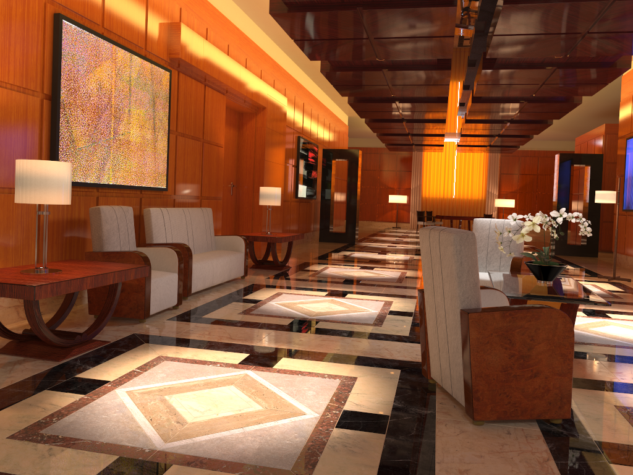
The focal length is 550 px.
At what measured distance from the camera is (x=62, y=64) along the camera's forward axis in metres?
4.69

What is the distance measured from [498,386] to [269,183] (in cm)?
791

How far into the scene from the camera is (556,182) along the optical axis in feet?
44.7

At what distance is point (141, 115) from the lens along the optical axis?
19.6ft

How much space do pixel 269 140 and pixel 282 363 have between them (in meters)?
6.99

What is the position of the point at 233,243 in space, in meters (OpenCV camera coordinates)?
(-1.10, 0.38, 7.28)

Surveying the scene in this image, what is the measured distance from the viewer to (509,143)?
1827 cm

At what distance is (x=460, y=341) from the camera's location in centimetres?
277

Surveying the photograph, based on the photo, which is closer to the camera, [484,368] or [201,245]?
[484,368]

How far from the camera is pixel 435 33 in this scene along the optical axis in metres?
7.00

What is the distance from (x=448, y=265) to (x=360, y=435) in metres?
0.94

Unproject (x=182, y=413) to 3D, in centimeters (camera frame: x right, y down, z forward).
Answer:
(-66, 98, 272)

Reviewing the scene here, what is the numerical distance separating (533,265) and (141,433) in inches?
127

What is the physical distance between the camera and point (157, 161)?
636 cm

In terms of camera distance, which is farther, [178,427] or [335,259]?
[335,259]

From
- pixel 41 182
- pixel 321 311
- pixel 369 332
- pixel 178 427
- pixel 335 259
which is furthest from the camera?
pixel 335 259

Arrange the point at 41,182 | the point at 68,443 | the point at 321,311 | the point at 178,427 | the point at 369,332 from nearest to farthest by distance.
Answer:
the point at 68,443
the point at 178,427
the point at 41,182
the point at 369,332
the point at 321,311

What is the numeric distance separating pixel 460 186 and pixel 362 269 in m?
17.2

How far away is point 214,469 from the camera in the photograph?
2172mm

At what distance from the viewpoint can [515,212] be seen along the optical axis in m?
24.6

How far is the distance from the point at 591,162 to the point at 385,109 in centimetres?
519

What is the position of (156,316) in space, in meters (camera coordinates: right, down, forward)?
(-1.43, 0.90, 4.88)

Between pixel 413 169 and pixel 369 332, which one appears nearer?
pixel 369 332
